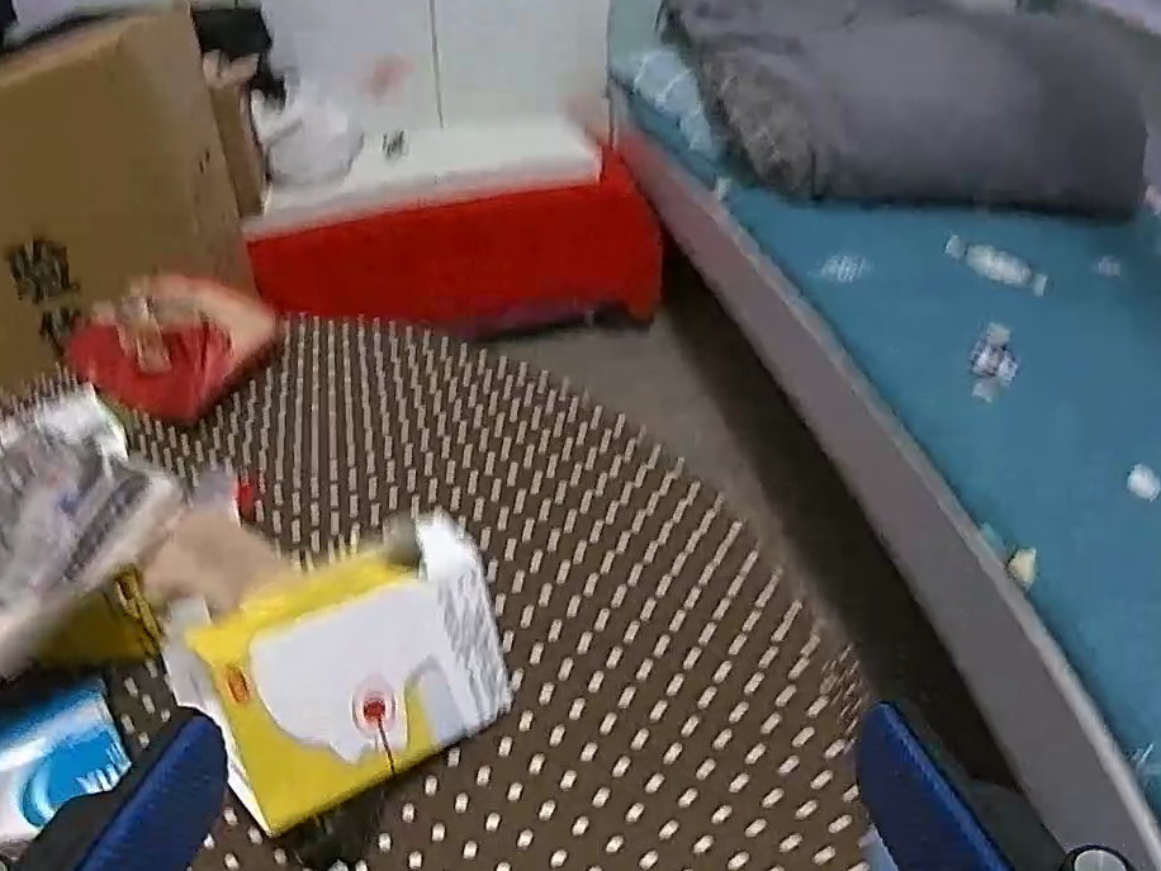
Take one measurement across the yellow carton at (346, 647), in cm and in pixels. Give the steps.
True size ≈ 6.6 cm
Endpoints: (312, 569), (400, 770)
Size in pixels = sqrt((400 - 312)^2 + (770 - 569)^2) = 219 px
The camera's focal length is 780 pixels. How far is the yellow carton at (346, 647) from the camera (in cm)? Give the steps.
Depth = focal length * true size / size in pixels = 780 * 6.6 / 219 = 23.5 cm
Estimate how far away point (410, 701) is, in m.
0.23
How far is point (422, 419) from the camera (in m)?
0.37
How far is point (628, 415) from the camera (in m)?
1.47
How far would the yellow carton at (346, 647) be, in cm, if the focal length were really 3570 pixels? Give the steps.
Depth = focal length * true size / size in pixels = 3570 * 6.6 / 219 = 107.6 cm
